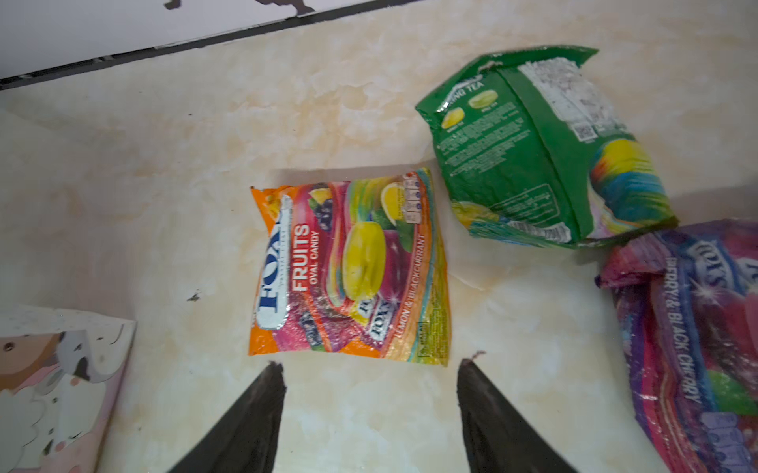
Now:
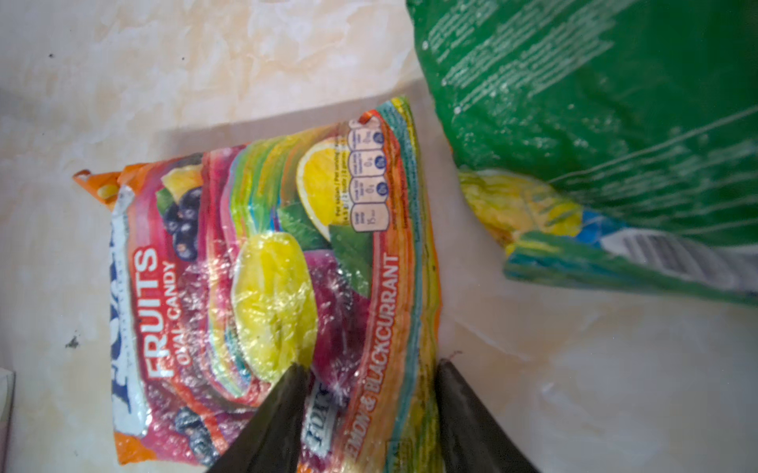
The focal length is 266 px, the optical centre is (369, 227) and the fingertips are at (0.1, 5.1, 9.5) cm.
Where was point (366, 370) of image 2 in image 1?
[409, 286]
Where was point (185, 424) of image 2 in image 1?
[305, 320]
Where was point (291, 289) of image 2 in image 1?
[374, 247]
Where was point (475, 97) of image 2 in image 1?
[459, 170]
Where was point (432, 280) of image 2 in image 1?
[440, 250]
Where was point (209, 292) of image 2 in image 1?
[334, 247]
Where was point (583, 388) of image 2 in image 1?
[505, 301]
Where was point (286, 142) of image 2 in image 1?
[373, 182]
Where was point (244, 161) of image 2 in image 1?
[353, 188]
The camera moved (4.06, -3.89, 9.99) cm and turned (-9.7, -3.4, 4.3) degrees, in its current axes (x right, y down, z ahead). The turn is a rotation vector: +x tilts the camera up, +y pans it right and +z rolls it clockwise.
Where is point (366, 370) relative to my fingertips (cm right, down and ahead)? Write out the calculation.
Match in image 1: (409, 286)
Lens distortion: small
Corrected for the turn = (409, 286) rotated by (9.7, 3.4, -4.3) degrees = (427, 237)
Parallax in y = 237 − 370 = -133 px
Pixels from centre = 237 − 227 = 10 px
Depth = (focal length × move down − pixels from centre × move ahead) ÷ parallax = (266 × (-3.89) − 10 × 9.99) ÷ (-133) = (-1034.74 − 99.9) ÷ (-133) = -1134.64 ÷ (-133) = 8.5 cm
Right of the camera ≈ -0.1 cm
Down from the camera ≈ 4.3 cm
Offset = (right, down, depth) − fingertips = (-0.1, 4.3, 8.5) − (0.1, 5.1, 9.5) = (-0.2, -0.8, -1.0) cm
Would the fingertips close on that exact spot? maybe
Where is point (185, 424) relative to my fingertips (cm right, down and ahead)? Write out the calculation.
Match in image 1: (305, 320)
Lens distortion: small
Corrected for the turn = (305, 320) rotated by (9.7, 3.4, -4.3) degrees = (329, 275)
Parallax in y = 275 − 424 = -149 px
Pixels from centre = 275 − 227 = 48 px
Depth = (focal length × move down − pixels from centre × move ahead) ÷ parallax = (266 × (-3.89) − 48 × 9.99) ÷ (-149) = (-1034.74 − 479.52) ÷ (-149) = -1514.26 ÷ (-149) = 10.2 cm
Right of the camera ≈ -7.1 cm
Down from the camera ≈ 7.1 cm
Offset = (right, down, depth) − fingertips = (-7.1, 7.1, 10.2) − (0.1, 5.1, 9.5) = (-7.2, 2.0, 0.7) cm
Would the fingertips close on that exact spot? no
